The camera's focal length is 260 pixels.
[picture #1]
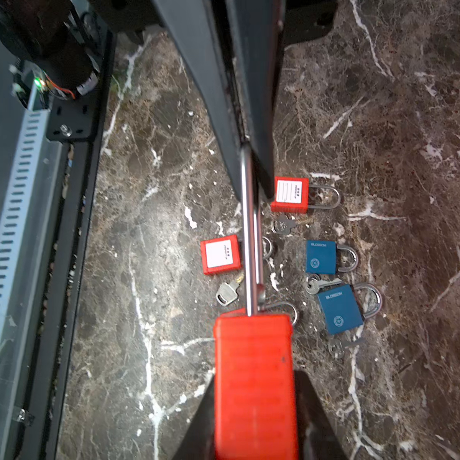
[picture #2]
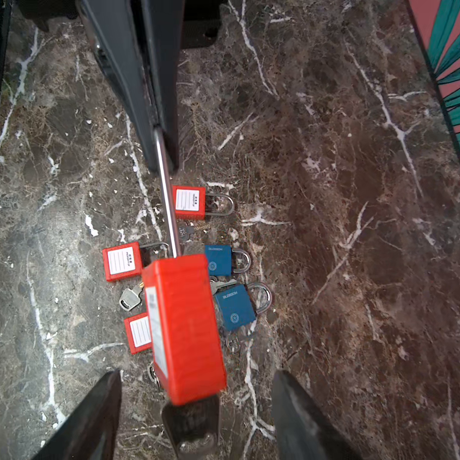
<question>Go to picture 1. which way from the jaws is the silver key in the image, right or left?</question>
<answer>Right</answer>
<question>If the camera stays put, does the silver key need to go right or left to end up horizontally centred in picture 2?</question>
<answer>Right</answer>
